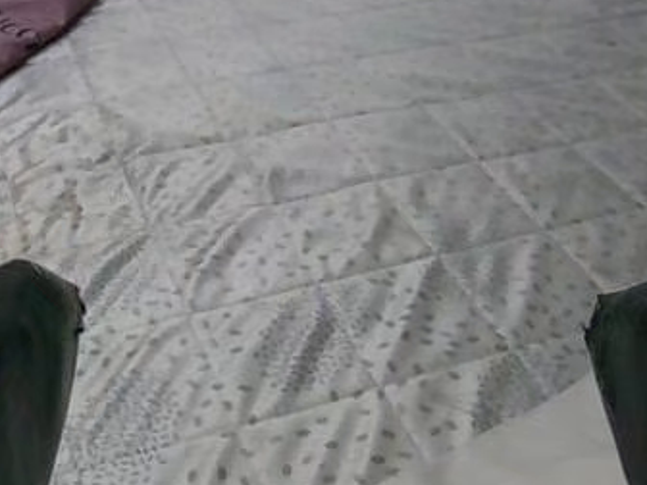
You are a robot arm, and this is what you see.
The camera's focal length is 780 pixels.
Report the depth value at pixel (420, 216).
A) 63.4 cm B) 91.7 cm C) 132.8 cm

A) 63.4 cm

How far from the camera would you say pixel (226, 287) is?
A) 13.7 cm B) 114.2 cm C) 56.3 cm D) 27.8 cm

C) 56.3 cm

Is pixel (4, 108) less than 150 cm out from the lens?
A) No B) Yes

B) Yes

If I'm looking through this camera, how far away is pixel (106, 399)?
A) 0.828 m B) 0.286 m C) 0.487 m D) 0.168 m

C) 0.487 m

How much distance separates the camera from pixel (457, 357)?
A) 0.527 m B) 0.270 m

A) 0.527 m

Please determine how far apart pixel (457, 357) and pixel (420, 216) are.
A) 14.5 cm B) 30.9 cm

A) 14.5 cm

